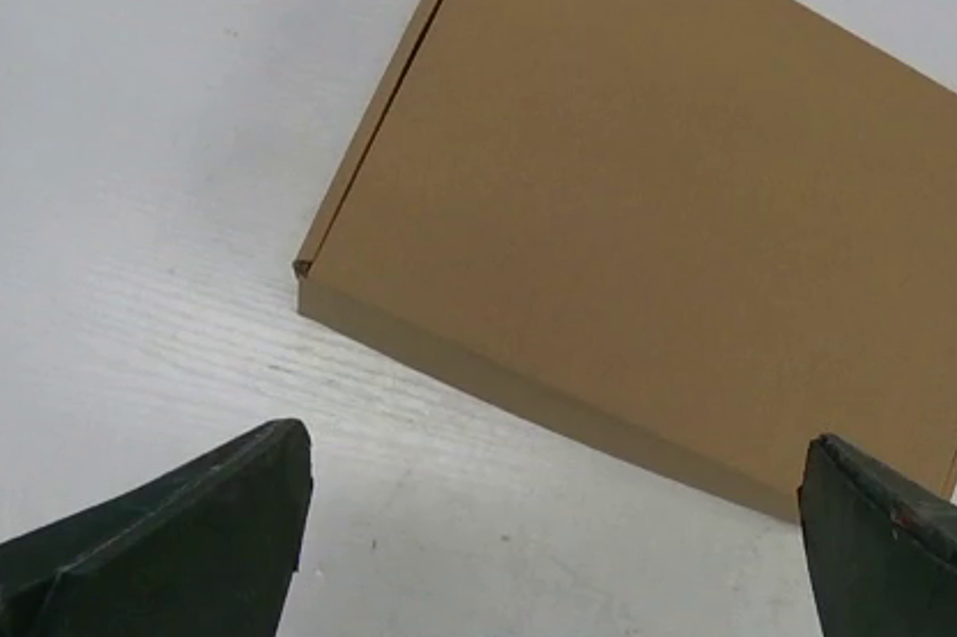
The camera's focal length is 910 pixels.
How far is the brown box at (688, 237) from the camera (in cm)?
35.8
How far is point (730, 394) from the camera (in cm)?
33.4
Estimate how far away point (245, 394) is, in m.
0.350
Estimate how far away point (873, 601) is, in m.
0.110
